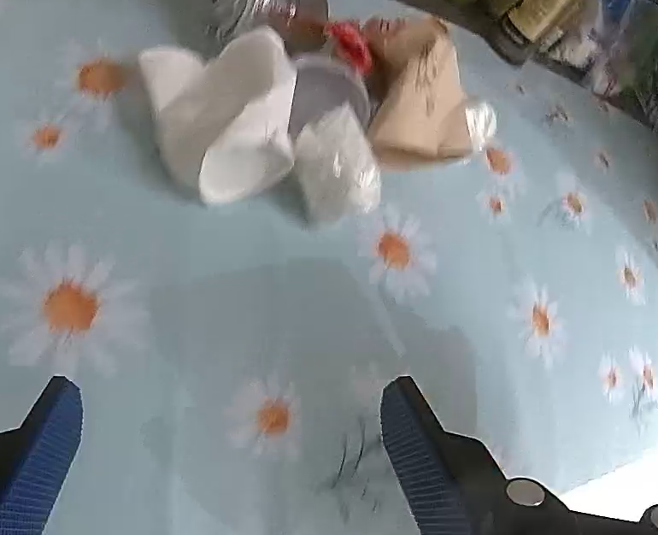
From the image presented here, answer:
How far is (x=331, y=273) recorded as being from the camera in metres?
0.28

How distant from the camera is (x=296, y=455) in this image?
235 mm

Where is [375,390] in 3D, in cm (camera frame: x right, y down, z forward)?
(2.5, 6.4, 27.1)

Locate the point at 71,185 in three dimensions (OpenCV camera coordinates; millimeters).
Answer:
(-122, -39, 229)

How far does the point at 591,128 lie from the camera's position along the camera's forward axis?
0.56m

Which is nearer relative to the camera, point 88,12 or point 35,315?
point 35,315

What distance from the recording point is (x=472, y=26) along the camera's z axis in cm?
50.7

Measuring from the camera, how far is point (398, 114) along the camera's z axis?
291 mm

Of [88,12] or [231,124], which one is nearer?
[231,124]

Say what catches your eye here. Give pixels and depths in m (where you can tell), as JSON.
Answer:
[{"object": "tan bag", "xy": [420, 102], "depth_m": 0.292}, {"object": "clear plastic wrapper", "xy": [336, 173]}, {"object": "crumpled white paper", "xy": [223, 127], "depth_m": 0.226}]

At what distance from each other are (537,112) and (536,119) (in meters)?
0.01

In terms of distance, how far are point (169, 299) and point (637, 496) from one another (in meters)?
2.13

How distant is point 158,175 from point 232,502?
0.16m

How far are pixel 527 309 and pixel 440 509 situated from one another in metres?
0.30

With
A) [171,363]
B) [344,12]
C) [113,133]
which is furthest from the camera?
[344,12]

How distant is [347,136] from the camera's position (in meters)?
0.26

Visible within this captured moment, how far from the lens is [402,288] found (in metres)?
0.31

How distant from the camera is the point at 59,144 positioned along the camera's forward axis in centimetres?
23.3
